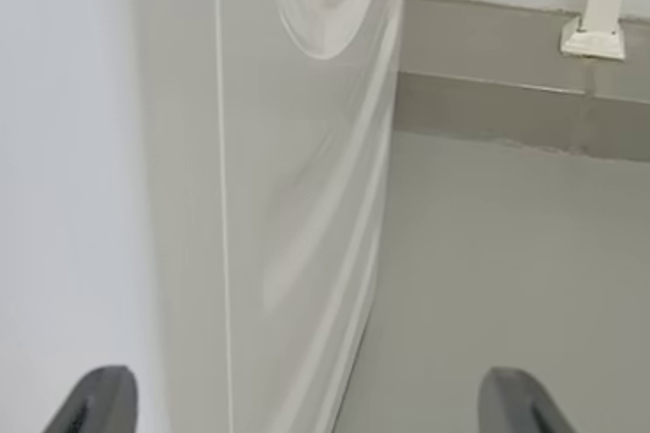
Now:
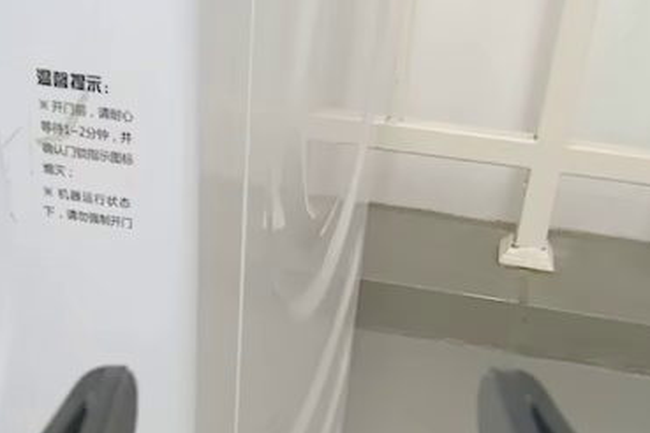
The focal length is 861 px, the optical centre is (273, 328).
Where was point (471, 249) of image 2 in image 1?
[529, 36]
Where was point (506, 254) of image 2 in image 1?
[570, 40]
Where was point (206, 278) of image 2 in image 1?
out of view
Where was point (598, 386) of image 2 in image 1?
out of view
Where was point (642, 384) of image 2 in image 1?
out of view
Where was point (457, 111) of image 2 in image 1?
out of view
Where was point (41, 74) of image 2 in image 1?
out of view
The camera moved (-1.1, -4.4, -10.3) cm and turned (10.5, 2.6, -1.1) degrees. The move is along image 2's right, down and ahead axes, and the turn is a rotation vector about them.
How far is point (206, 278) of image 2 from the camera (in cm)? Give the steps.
Same point in image 1: out of view, so can't triangulate
Depth by eye ~ 28.4 cm
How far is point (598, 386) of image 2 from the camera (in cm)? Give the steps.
Same point in image 1: out of view, so can't triangulate
Depth by eye ~ 109.8 cm
